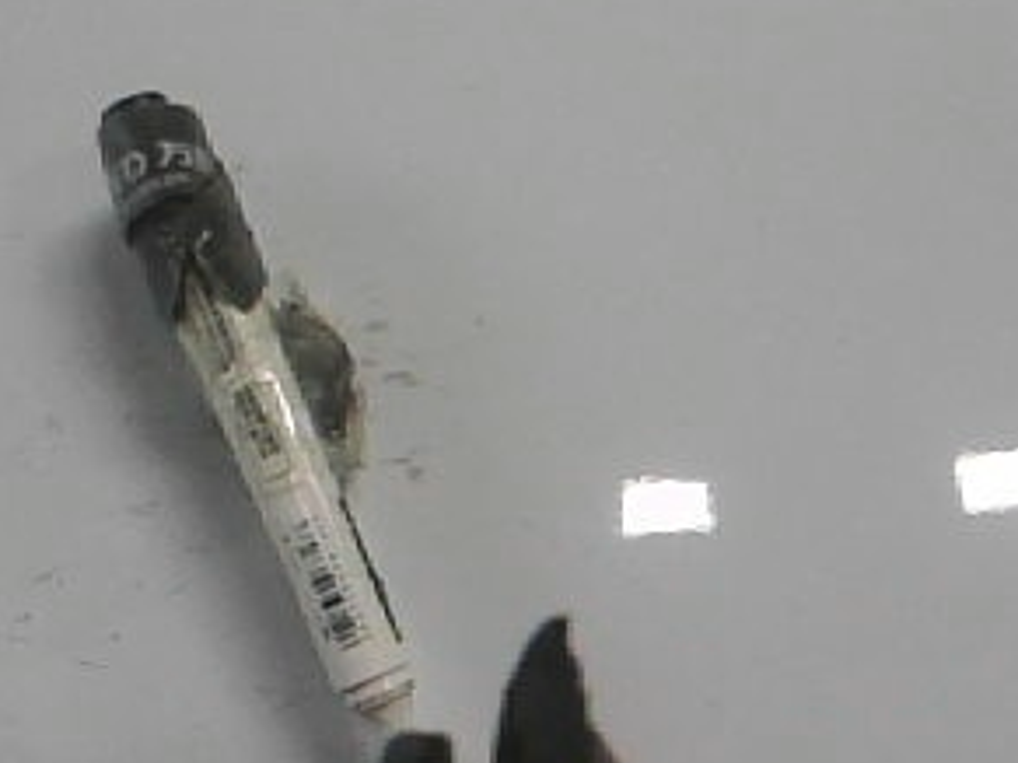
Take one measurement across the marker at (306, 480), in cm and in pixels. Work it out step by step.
Physical span ≈ 11.7 cm
Endpoints: (130, 100), (408, 700)
Span in the image = √((408 − 130)² + (700 − 100)²) = 661 px
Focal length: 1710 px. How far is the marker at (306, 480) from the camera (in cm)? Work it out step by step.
Depth = focal length × physical span ÷ span in the image = 1710 × 11.7 ÷ 661 = 30.3 cm
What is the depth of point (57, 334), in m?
0.328
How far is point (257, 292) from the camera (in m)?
0.305
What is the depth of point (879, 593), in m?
0.324
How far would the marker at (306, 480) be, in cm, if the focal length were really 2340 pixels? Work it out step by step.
Depth = focal length × physical span ÷ span in the image = 2340 × 11.7 ÷ 661 = 41.4 cm
